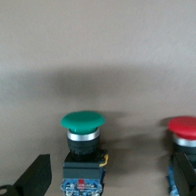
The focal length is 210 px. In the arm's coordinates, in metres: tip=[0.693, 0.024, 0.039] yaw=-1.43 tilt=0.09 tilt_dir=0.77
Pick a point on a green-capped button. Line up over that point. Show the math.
Green-capped button: at (82, 158)
Going straight down, the gripper lands at: (117, 139)
Gap right in the image ≈ -0.029 m
Gap up in the image ≈ -0.010 m
Image right, in the arm's axes = (cos(yaw), sin(yaw)) = (cos(-1.43), sin(-1.43)) = (0.140, -0.990)
Image up, in the arm's axes = (-sin(yaw), cos(yaw)) = (0.990, 0.140)
Move = gap right · image right + gap up · image up = -0.029 · (0.140, -0.990) + (-0.010) · (0.990, 0.140) = (-0.014, 0.027) m
Goal = tip + move = (0.693, 0.024) + (-0.014, 0.027) = (0.679, 0.051) m
Length of the move = √((-0.014)² + 0.027²) = 0.030 m
Lined up already (within 0.02 m)? 0.030 ≥ 0.02, so no
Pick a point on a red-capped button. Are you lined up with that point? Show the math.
Red-capped button: at (190, 137)
Going straight down, the gripper lands at: (117, 139)
Gap right in the image ≈ 0.066 m
Gap up in the image ≈ 0.011 m
Image right, in the arm's axes = (cos(yaw), sin(yaw)) = (cos(-1.43), sin(-1.43)) = (0.140, -0.990)
Image up, in the arm's axes = (-sin(yaw), cos(yaw)) = (0.990, 0.140)
Move = gap right · image right + gap up · image up = 0.066 · (0.140, -0.990) + 0.011 · (0.990, 0.140) = (0.020, -0.064) m
Goal = tip + move = (0.693, 0.024) + (0.020, -0.064) = (0.713, -0.040) m
Length of the move = √(0.020² + (-0.064)²) = 0.067 m
Lined up (within 0.02 m)? 0.067 ≥ 0.02, so no
